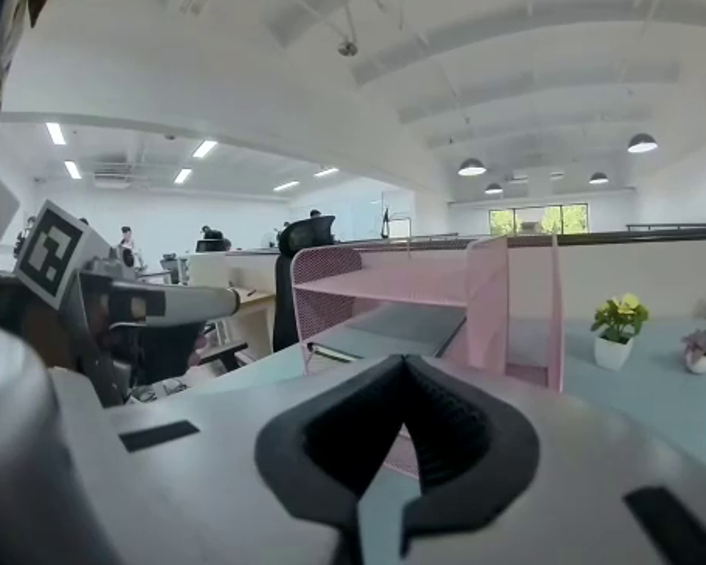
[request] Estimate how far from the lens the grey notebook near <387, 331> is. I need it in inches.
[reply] Around 12.2 inches.
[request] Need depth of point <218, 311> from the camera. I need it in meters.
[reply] Around 0.198 meters.
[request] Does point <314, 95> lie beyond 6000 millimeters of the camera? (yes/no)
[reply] No.
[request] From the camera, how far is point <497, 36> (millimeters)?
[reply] Around 1522 millimeters.
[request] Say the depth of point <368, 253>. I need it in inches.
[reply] Around 37.1 inches.
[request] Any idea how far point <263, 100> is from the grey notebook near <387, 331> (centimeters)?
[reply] Around 318.4 centimeters.
